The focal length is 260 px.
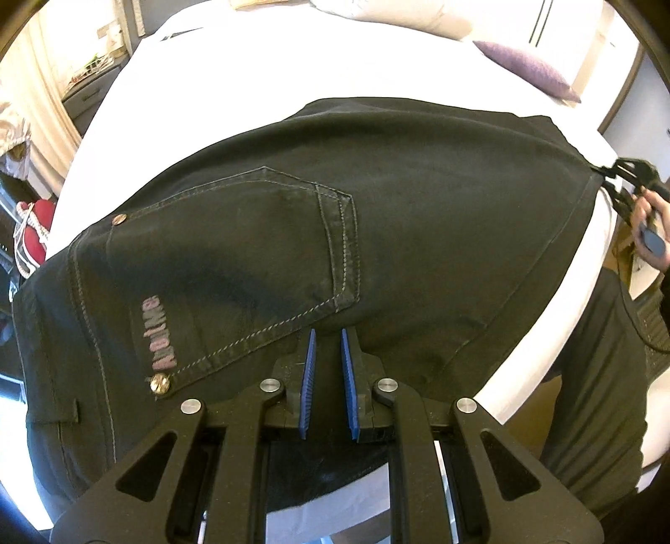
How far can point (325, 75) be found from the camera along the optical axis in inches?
12.24

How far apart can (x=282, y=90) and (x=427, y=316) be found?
325mm

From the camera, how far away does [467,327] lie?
133 mm

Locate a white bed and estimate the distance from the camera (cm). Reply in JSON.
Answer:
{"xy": [235, 67], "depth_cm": 33.1}

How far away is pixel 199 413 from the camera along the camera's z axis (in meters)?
0.061

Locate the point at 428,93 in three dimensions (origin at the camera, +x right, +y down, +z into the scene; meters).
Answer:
(0.153, -0.276, 0.310)

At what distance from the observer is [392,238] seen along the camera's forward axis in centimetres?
14.8

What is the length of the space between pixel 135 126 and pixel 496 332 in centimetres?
46.9

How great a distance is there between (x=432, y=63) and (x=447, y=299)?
1.900 ft

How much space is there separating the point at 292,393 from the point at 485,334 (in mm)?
121

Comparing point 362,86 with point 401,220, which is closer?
point 401,220

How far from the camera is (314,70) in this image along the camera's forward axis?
1.052 ft

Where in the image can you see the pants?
[293,234]

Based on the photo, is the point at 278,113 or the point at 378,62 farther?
the point at 378,62

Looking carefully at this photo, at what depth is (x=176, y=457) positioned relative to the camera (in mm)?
43

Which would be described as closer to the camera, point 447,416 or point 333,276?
point 447,416

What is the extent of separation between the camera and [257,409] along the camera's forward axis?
6.5 cm

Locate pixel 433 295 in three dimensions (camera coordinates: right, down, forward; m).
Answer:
(0.059, 0.013, 0.138)

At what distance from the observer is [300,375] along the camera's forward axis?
8.5 cm

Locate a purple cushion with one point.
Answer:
[528, 69]
